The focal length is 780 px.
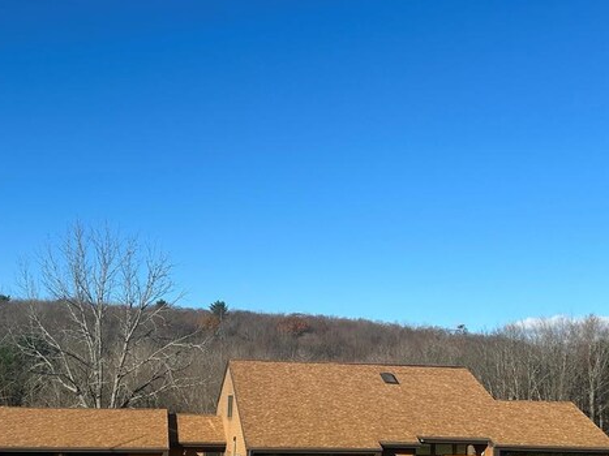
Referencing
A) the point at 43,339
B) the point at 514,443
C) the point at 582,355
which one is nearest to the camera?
the point at 514,443

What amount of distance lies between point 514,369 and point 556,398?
394 centimetres

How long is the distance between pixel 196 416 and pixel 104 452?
575cm

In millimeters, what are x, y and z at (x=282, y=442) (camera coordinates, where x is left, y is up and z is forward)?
(819, -7927, 28741)

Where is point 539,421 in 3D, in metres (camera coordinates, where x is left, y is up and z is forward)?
(-9.85, -8.13, 32.49)

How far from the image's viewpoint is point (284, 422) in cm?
3031

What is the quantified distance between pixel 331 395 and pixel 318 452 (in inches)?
196

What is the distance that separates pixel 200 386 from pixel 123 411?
25.5 m

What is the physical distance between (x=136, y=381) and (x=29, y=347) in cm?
788

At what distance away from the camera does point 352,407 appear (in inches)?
1270

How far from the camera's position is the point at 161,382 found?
56.6m

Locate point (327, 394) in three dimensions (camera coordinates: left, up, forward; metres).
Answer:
(-1.01, -7.15, 33.48)

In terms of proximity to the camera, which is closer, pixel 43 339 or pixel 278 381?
pixel 278 381

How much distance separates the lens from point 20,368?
5388 cm

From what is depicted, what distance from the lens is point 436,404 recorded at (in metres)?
33.2

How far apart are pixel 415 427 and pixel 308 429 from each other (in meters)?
4.35

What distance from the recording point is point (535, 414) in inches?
1309

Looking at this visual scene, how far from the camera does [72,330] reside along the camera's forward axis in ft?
159

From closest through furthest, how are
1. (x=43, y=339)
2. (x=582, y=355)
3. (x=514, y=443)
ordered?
(x=514, y=443) → (x=43, y=339) → (x=582, y=355)

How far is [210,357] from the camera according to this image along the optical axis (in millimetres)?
72287

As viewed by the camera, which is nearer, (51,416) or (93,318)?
(51,416)

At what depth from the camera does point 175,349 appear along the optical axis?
193 ft

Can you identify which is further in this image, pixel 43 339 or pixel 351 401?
pixel 43 339
